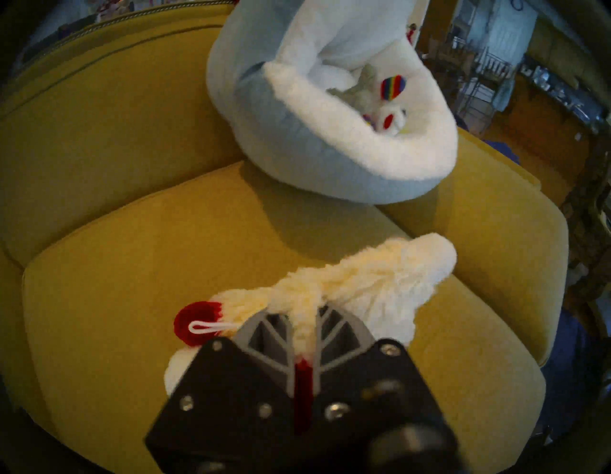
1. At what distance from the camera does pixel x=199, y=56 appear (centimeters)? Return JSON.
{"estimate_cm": 35.3}
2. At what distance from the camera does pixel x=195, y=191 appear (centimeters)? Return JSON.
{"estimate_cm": 35.4}
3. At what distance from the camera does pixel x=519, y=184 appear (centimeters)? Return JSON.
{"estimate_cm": 55.2}
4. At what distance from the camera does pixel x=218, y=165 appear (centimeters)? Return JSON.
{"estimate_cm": 42.1}
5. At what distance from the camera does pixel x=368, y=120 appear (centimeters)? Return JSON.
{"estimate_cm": 27.3}
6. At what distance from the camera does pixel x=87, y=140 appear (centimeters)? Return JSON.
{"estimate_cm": 28.8}
